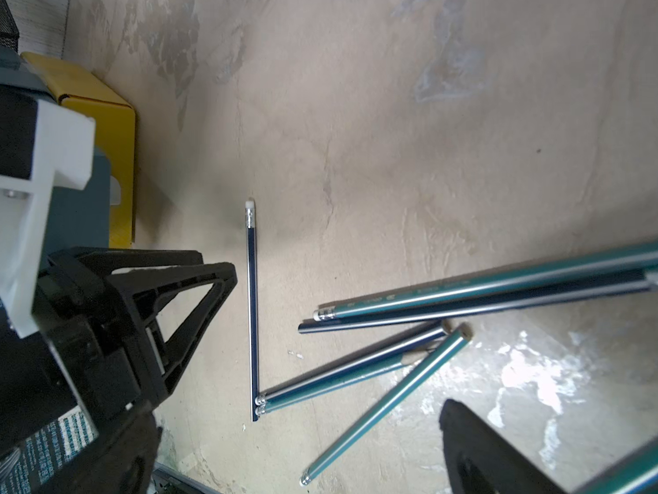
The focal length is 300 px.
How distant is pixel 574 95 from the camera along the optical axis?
0.118 m

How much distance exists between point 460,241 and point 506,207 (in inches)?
0.87

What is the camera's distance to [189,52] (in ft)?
0.840

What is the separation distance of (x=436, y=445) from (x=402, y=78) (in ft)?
0.595

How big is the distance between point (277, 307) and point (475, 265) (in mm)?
144

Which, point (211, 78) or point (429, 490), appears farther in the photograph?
point (211, 78)

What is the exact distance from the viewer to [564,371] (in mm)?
131

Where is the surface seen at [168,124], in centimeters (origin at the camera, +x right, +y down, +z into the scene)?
(-17.0, -12.0, 29.8)

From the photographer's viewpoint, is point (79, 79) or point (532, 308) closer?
point (532, 308)

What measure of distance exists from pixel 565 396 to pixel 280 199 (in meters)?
0.180

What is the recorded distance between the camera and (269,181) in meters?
0.218

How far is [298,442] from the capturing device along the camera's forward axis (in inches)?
9.54

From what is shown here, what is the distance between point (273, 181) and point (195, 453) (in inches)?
14.80

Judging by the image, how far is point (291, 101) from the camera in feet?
0.641

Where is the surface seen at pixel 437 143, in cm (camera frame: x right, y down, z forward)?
(5.0, -4.5, 14.7)

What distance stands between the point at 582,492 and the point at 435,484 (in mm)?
67

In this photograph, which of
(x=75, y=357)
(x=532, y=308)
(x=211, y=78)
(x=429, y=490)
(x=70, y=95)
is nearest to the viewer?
(x=75, y=357)

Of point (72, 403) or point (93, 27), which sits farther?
point (93, 27)

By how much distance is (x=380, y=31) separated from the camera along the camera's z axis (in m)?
0.155

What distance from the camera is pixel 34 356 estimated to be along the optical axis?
0.363 ft

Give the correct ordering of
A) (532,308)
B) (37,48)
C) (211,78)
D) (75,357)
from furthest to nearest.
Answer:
(37,48), (211,78), (532,308), (75,357)

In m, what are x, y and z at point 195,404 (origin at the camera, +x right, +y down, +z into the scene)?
(-0.172, 0.187, 0.359)

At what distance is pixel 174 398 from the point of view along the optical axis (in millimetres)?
401
